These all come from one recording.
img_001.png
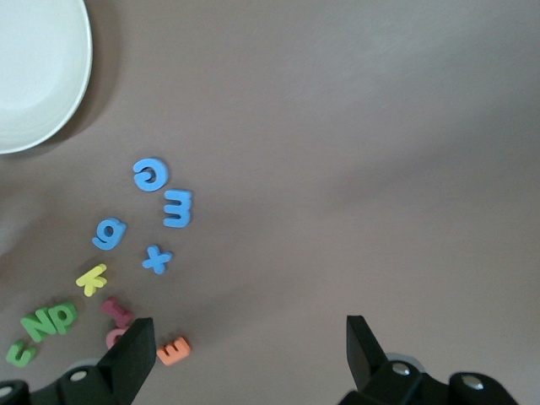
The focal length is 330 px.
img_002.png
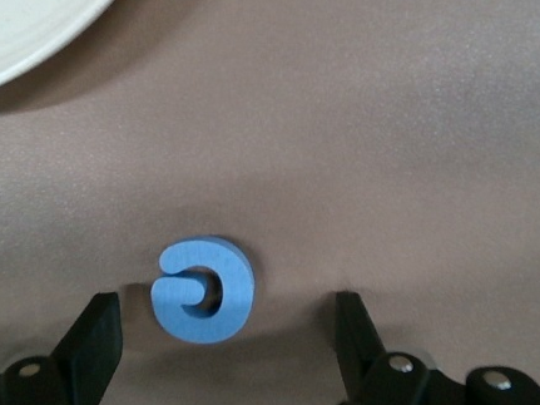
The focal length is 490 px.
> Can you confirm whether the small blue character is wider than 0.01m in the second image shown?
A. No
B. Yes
B.
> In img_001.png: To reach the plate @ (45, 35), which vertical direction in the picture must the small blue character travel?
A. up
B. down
A.
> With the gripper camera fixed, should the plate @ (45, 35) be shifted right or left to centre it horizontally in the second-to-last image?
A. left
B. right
B.
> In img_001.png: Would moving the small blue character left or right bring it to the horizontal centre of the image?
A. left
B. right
B.
